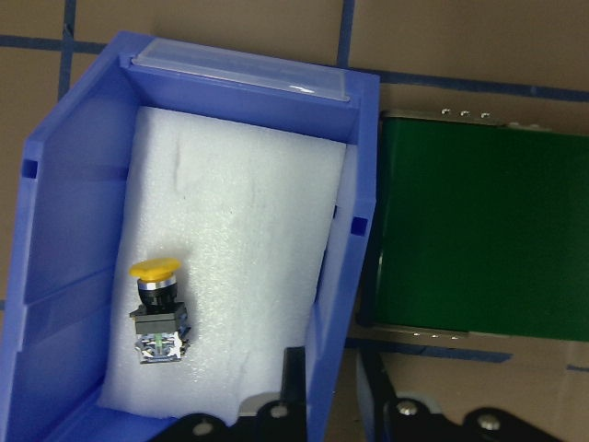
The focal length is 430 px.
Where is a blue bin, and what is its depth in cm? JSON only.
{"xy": [76, 156], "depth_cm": 27.7}
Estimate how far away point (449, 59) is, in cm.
36.7
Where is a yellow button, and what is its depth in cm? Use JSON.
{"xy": [152, 271], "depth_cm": 32.2}
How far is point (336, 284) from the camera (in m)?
0.25
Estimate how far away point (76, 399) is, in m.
0.34
